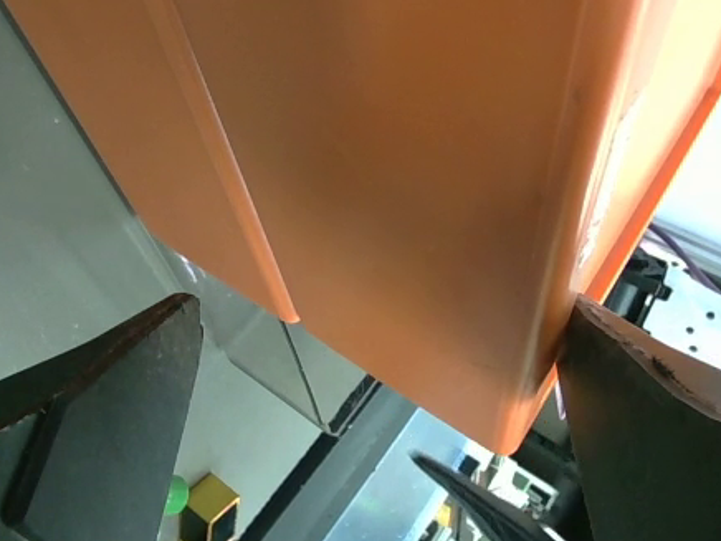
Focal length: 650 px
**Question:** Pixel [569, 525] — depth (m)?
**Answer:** 0.366

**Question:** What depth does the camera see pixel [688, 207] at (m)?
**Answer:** 0.901

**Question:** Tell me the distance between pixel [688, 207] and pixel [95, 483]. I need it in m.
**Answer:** 0.956

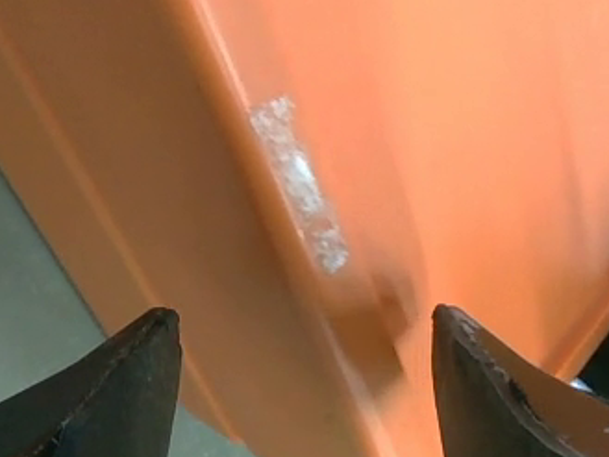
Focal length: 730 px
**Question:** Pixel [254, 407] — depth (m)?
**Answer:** 0.188

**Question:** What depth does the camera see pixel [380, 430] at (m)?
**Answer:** 0.154

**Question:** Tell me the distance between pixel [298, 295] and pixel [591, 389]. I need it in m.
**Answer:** 0.150

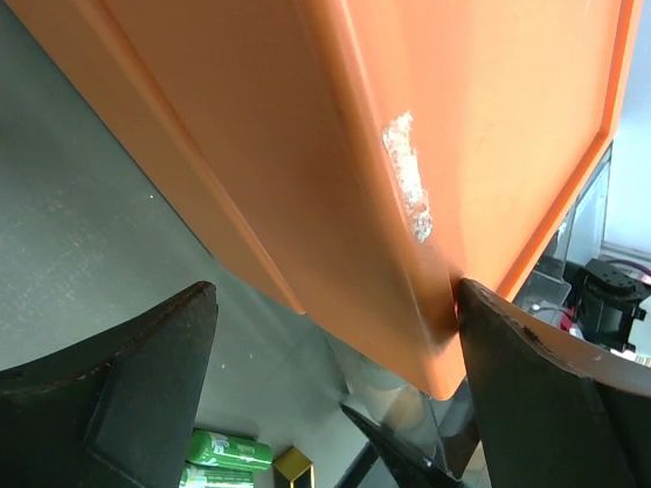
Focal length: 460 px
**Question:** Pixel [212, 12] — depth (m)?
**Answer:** 0.084

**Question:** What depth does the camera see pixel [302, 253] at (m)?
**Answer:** 0.150

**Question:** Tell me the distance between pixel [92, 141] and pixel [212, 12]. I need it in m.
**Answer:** 0.129

